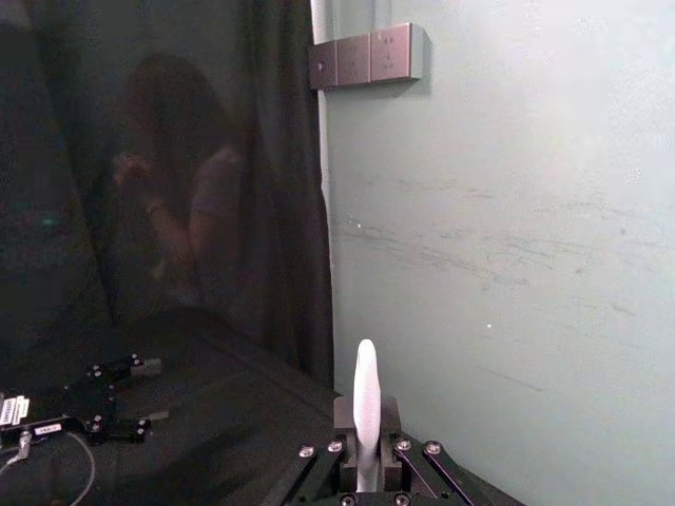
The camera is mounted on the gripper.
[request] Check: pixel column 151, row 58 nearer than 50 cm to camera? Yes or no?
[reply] no
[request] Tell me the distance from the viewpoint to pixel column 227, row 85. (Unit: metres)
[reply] 0.859 m.
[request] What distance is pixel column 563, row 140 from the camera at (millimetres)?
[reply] The camera is 613 mm from pixel column 563, row 140.
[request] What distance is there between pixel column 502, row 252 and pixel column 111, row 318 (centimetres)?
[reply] I'd say 80.1 cm.
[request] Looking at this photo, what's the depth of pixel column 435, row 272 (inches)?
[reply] Looks like 32.5 in.
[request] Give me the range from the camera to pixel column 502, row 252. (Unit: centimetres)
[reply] Somewhere near 71.9 cm.
